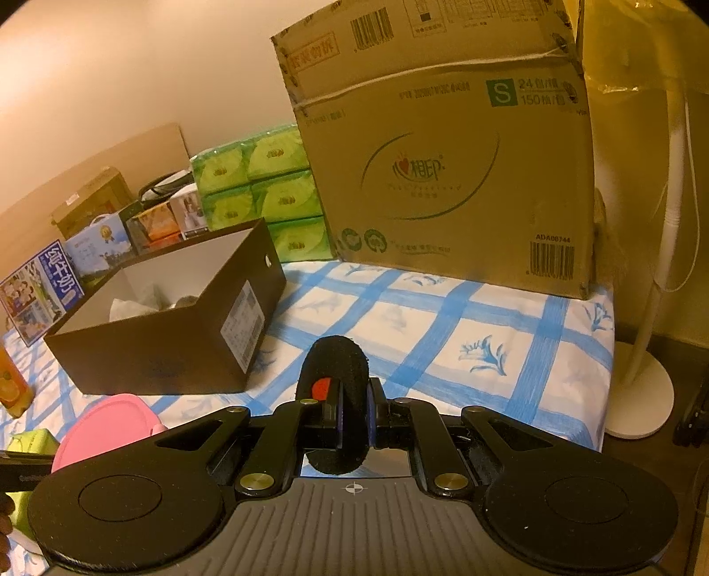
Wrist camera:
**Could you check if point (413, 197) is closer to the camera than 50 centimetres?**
Yep

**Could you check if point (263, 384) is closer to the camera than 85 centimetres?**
Yep

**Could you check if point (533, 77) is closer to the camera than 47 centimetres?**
Yep

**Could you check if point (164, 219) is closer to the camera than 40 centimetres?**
Nope

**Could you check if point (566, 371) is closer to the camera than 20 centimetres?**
Nope

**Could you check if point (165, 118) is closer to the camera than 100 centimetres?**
Nope

